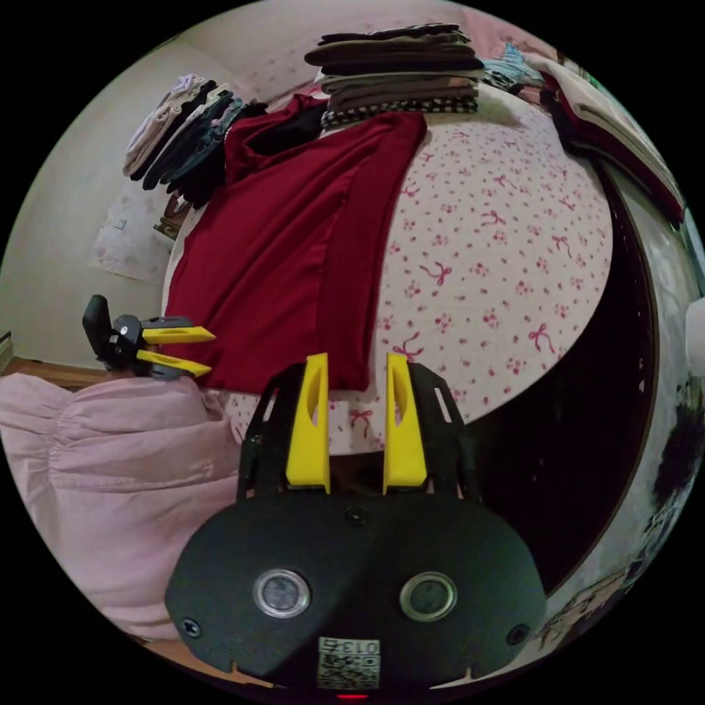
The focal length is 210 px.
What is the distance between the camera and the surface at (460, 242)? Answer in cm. I'd estimate 19.8 centimeters.
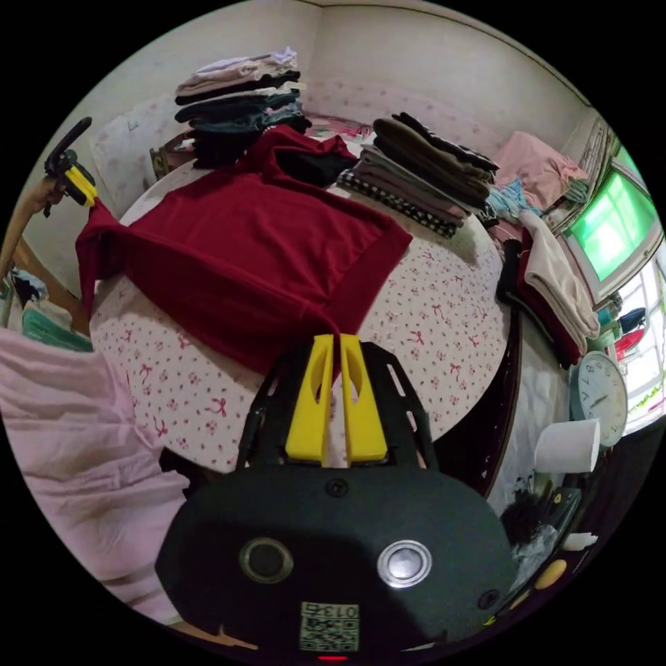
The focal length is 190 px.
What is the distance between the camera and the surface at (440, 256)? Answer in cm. I'd estimate 42.0 centimeters.
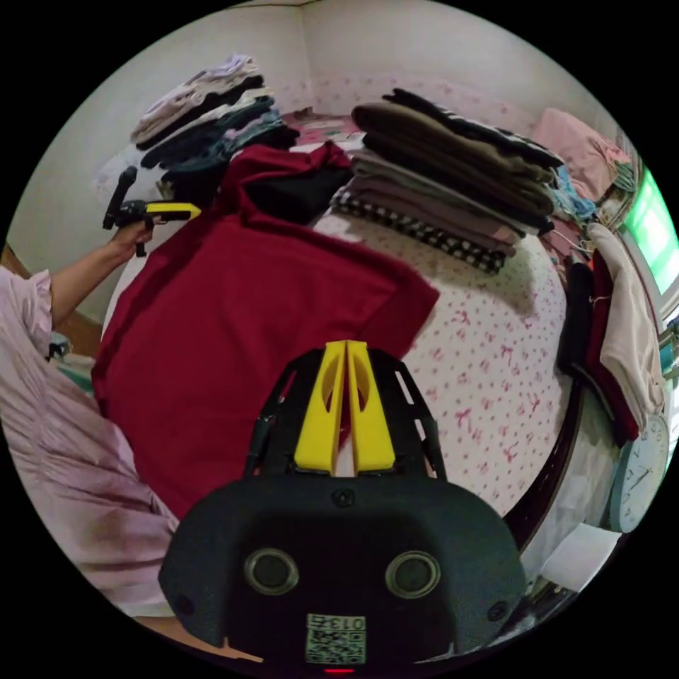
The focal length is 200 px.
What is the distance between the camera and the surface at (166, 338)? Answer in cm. I'd estimate 28.4 centimeters.
